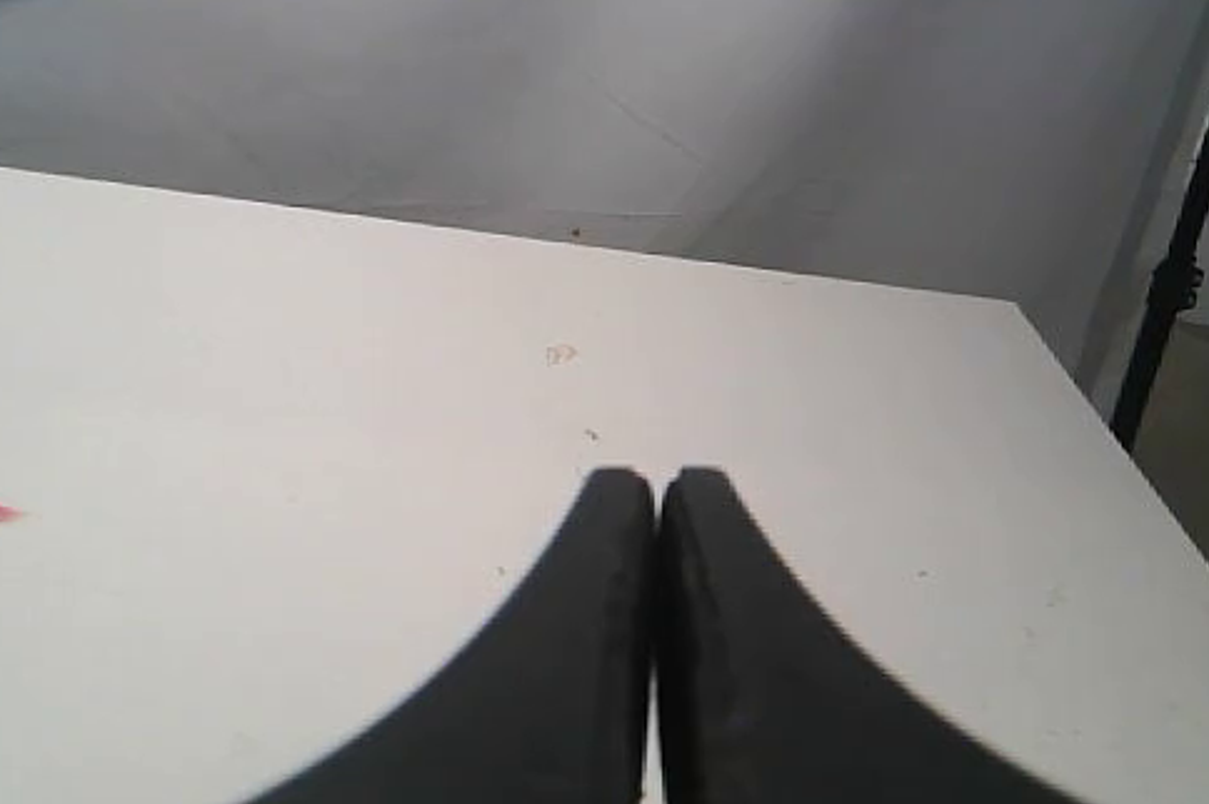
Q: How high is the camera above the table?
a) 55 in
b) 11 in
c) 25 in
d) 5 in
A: b
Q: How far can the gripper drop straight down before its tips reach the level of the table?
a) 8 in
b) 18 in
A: a
